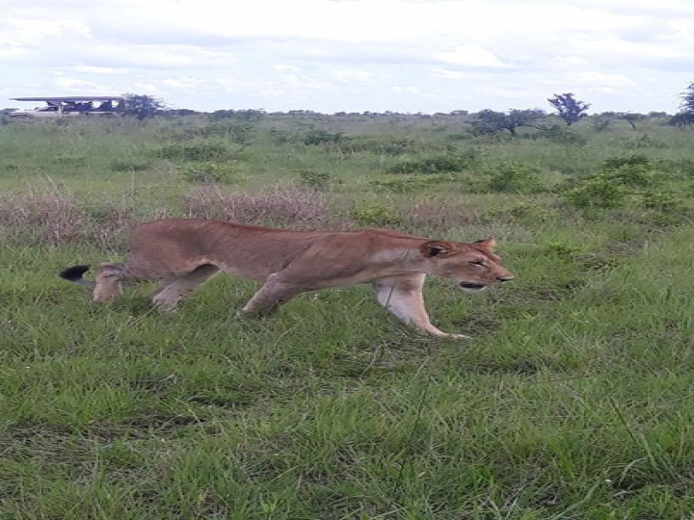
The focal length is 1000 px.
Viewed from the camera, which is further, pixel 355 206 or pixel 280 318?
pixel 355 206

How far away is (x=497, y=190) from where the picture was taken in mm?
12531

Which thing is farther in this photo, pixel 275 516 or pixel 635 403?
pixel 635 403

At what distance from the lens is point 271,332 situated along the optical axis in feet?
18.9

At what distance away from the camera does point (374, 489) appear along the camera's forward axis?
11.9 ft

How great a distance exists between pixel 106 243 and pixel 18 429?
14.4 ft

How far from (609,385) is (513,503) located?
4.73ft

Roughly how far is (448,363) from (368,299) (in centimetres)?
148

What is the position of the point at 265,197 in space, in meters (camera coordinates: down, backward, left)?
(-0.62, -10.03, 0.82)

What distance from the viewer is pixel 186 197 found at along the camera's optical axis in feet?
34.6

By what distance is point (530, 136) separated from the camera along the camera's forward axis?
24.9 metres

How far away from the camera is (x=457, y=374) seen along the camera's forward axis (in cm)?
506

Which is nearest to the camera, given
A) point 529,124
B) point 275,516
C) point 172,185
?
point 275,516

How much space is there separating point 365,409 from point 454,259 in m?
1.81

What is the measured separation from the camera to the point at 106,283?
21.5 feet

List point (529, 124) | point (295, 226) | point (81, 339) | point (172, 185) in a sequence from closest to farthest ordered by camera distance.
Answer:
point (81, 339)
point (295, 226)
point (172, 185)
point (529, 124)

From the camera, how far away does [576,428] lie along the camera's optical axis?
4081mm

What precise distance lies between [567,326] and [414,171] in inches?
369

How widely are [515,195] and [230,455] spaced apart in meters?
8.73

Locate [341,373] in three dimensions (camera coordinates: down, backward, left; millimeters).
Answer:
(593, -5243, 28)

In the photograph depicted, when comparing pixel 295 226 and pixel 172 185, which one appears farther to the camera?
pixel 172 185

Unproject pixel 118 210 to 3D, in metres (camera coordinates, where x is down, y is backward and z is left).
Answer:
(-0.47, -9.50, 2.18)

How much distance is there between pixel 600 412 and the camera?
4.28m
